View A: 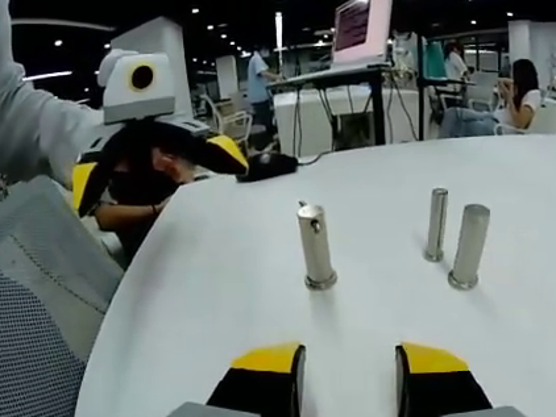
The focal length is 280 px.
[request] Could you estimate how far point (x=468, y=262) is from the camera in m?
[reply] around 0.161 m
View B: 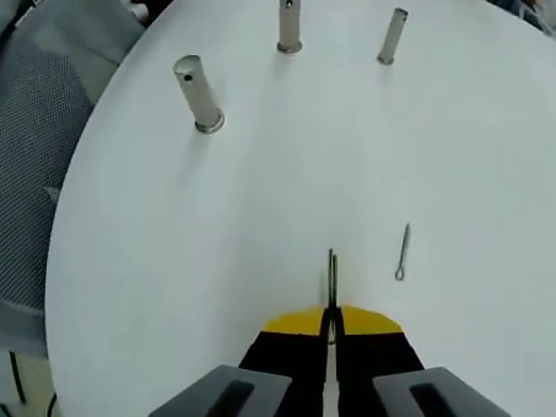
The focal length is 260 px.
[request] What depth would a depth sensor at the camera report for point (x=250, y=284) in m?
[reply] around 0.159 m
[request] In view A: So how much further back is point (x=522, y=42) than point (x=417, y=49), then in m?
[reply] around 1.658 m
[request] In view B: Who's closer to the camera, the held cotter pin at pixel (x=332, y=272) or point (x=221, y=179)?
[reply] the held cotter pin at pixel (x=332, y=272)
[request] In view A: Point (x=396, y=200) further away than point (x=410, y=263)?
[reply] yes
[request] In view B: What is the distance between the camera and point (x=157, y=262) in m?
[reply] around 0.168 m
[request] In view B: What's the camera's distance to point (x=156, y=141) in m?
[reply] around 0.201 m
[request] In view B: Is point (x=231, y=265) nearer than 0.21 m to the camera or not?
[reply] yes
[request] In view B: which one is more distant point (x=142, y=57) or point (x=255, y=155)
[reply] point (x=142, y=57)
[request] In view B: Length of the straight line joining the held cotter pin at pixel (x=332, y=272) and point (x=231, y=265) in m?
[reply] around 0.064 m
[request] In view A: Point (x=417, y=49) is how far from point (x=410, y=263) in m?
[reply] around 1.754 m
